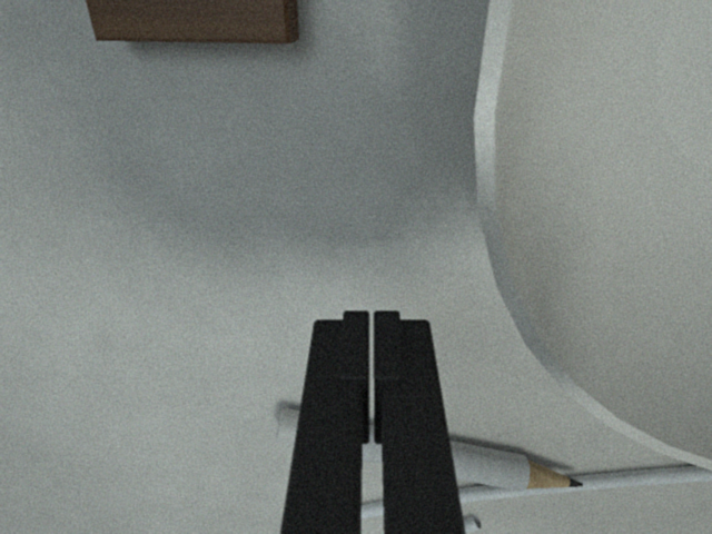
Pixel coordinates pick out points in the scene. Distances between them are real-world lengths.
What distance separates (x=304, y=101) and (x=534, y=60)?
65 millimetres

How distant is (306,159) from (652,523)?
240 millimetres

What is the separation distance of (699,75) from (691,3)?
0.057 ft

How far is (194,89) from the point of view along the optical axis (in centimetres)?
13.2

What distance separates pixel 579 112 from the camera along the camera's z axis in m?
0.113

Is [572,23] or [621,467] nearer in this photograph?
[572,23]

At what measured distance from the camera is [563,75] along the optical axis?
0.103 meters

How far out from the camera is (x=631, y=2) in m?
0.107

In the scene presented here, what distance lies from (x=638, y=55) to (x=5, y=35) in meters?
0.171

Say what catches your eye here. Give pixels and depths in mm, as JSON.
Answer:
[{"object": "marker", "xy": [465, 462], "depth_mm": 190}]

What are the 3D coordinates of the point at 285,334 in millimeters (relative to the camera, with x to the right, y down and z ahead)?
(-28, 26, 177)

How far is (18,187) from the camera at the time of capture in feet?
0.502

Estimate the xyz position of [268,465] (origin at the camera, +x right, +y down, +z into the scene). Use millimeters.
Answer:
(-43, 97, 222)

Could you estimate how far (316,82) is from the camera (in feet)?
0.420

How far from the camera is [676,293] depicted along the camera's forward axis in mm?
127

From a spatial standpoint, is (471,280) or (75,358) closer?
(471,280)

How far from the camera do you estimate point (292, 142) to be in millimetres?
137

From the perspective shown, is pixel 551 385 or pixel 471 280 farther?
pixel 551 385
